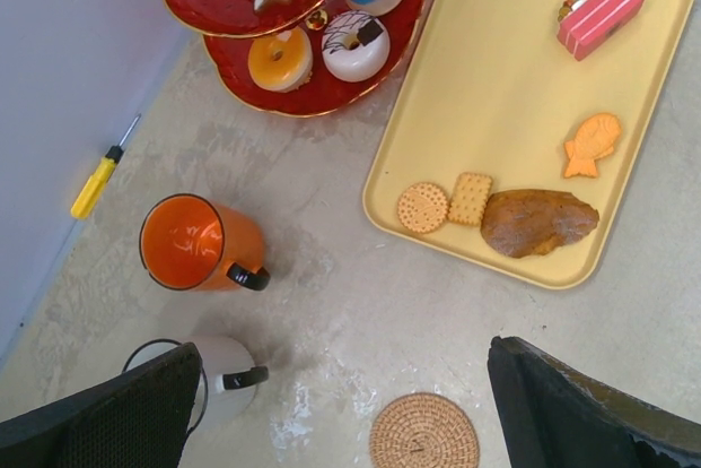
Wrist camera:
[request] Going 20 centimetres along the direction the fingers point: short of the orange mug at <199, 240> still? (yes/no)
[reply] yes
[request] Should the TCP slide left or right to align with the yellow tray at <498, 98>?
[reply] right
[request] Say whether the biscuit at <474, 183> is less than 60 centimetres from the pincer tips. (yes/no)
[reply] yes
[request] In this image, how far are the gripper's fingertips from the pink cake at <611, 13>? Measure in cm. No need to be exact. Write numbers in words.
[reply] forty-two centimetres
